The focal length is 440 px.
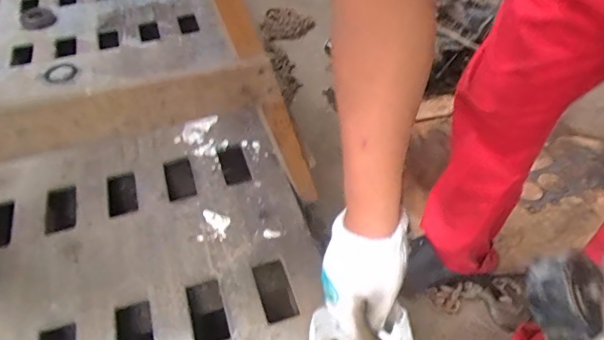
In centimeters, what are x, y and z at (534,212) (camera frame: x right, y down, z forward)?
(58.5, 10.6, 110.4)

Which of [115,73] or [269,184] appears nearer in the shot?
[269,184]

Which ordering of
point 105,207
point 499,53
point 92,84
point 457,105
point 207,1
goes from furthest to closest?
1. point 207,1
2. point 92,84
3. point 105,207
4. point 457,105
5. point 499,53

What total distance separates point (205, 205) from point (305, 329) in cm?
29.0

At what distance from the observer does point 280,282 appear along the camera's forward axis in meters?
0.833

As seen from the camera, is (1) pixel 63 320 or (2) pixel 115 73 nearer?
(1) pixel 63 320

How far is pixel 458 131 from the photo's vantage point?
716 millimetres

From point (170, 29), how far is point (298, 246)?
0.814 meters

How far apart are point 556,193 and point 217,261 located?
2.991 ft

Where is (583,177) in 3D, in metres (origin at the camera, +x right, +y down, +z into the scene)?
(0.751, 0.019, 1.173)

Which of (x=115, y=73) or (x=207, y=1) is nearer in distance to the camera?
(x=115, y=73)

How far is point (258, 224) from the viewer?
2.555ft

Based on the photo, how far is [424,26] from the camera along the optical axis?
37.4cm

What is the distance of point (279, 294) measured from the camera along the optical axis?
825 mm

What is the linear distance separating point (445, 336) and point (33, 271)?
2.558ft

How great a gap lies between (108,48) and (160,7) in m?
0.189

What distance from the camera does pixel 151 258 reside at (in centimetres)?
73.6

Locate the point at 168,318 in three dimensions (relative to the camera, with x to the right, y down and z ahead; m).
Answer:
(-0.202, 0.226, 0.668)

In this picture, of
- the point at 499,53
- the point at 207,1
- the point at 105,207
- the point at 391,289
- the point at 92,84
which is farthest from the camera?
the point at 207,1

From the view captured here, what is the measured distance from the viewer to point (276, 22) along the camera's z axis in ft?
6.203

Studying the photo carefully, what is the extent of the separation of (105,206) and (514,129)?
720 millimetres

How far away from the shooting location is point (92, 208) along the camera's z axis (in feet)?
2.699

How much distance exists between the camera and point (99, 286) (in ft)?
2.312
